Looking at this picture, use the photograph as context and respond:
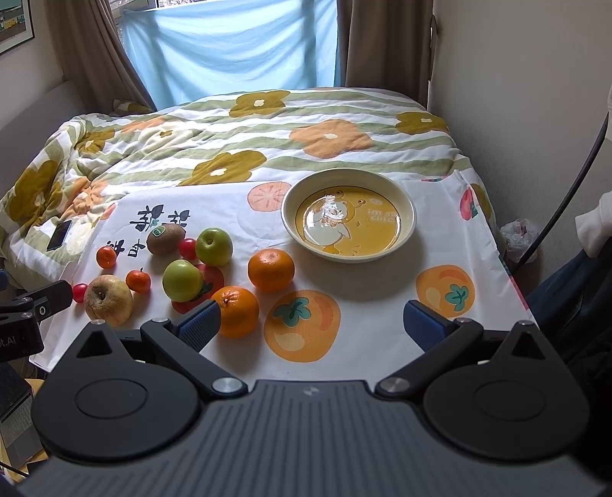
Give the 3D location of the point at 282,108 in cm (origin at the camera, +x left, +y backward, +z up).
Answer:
(11.6, -114.9, 55.1)

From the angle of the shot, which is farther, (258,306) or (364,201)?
(364,201)

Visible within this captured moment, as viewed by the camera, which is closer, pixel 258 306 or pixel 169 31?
pixel 258 306

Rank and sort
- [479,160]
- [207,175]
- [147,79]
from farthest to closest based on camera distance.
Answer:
[147,79], [479,160], [207,175]

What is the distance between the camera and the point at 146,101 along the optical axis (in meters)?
1.45

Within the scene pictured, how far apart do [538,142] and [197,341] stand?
0.99 m

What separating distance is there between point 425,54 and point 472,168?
84.7 centimetres

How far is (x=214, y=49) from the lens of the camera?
1.33m

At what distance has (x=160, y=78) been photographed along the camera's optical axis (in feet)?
4.58

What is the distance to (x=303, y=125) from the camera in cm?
103.4

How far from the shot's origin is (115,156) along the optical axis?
98.8cm

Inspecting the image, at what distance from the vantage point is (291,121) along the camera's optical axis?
3.489 feet

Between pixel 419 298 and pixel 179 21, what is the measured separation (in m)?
1.77

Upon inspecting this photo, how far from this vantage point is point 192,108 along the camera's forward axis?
1.23 metres

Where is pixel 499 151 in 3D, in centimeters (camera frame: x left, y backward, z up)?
(-71.4, -86.4, 31.2)

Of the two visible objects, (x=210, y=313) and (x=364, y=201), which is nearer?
(x=210, y=313)

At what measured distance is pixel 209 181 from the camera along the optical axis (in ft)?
2.68

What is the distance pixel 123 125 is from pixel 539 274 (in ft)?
6.09

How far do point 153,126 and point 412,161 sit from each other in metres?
1.10

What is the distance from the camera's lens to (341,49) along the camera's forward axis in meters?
1.31

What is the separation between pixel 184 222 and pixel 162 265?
91mm

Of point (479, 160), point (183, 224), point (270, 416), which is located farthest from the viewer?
point (479, 160)

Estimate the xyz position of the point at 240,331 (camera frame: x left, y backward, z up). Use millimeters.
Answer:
(76, -295, -106)
